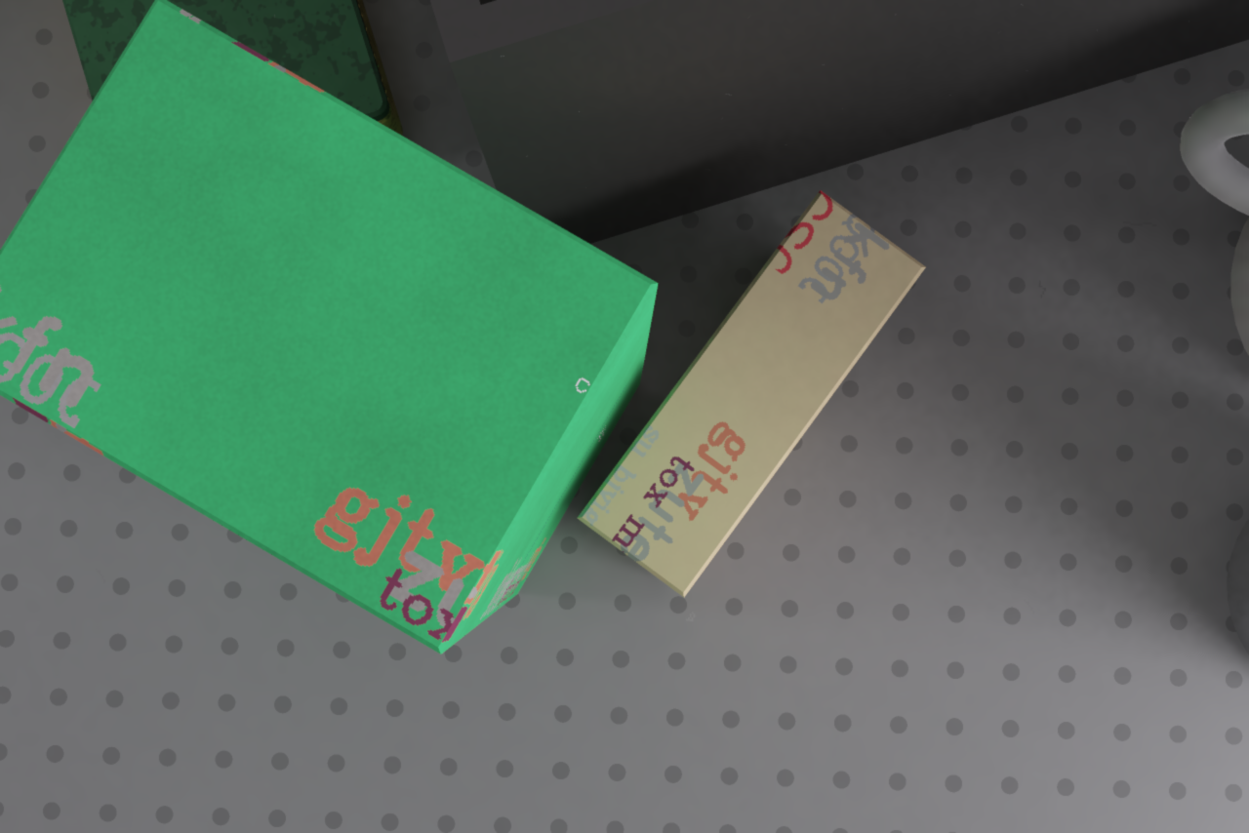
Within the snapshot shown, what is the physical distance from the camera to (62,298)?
8.40 inches

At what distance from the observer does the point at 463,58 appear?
212 millimetres

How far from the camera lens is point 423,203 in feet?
0.705

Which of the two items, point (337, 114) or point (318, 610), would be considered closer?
point (337, 114)

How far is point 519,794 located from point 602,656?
0.041m

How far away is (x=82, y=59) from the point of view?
1.165ft

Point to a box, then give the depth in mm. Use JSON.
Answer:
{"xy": [316, 330], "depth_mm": 213}

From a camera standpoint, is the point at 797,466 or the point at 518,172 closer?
the point at 518,172

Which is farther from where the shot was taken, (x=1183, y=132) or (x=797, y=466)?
(x=797, y=466)

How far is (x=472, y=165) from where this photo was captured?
38.4 cm

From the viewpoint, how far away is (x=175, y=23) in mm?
216

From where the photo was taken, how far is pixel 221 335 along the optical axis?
8.39 inches

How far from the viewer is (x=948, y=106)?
35.2 centimetres

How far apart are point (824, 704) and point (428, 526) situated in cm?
19.1

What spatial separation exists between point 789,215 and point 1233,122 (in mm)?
112

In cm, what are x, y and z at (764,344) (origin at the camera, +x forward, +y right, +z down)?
(31.0, 3.0, -1.6)

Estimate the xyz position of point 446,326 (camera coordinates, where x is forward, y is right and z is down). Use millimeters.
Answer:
(213, -27, -13)

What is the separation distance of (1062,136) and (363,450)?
0.247 meters
